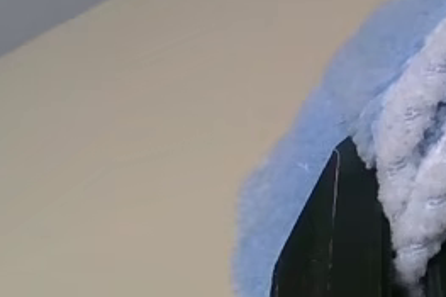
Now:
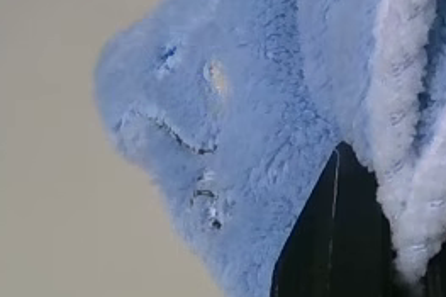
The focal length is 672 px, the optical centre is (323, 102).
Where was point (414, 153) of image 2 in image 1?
moved
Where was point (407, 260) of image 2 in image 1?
moved
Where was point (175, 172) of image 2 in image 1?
out of view
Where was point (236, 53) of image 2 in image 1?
out of view
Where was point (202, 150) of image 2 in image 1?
out of view
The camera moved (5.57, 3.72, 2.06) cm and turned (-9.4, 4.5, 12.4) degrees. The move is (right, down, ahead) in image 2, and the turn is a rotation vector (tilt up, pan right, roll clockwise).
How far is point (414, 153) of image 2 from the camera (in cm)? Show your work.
Same point in image 1: it moved, so can't triangulate
Depth ≈ 9.7 cm
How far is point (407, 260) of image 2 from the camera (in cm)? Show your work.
Same point in image 1: it moved, so can't triangulate
Depth ≈ 9.2 cm
